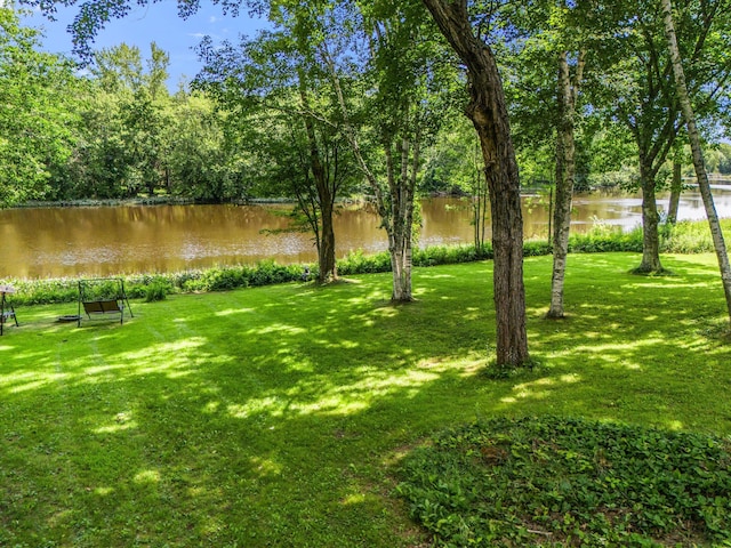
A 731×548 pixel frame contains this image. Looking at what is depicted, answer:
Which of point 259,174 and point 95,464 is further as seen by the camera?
point 259,174

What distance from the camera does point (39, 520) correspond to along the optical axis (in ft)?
10.9

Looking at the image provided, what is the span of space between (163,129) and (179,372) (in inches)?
2134

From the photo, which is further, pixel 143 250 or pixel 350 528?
pixel 143 250

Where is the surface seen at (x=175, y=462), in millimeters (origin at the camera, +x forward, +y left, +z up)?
(4055, 1767, -1757)

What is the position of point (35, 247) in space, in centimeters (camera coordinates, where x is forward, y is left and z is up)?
(2703, 2041, 166)

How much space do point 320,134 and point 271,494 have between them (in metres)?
12.1

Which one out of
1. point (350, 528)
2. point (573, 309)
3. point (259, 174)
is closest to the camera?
point (350, 528)

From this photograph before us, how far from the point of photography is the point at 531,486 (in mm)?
3275

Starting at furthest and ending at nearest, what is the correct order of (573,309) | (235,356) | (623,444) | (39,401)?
(573,309) → (235,356) → (39,401) → (623,444)

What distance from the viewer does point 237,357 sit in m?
7.05

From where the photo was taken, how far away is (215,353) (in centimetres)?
736

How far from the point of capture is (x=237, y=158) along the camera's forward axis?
1470cm

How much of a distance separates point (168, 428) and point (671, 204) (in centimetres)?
2222

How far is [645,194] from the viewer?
12.0 meters

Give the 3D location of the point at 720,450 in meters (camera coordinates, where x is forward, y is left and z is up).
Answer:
(3.52, -2.86, -1.42)

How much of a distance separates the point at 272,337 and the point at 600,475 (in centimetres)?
605

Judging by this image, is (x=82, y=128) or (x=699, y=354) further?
(x=82, y=128)

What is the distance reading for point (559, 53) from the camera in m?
7.29

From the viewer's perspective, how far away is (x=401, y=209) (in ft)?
32.6

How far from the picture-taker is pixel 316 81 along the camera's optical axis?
11320mm

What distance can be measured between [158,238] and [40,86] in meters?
16.1

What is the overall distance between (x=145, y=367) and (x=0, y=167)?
42.1 ft
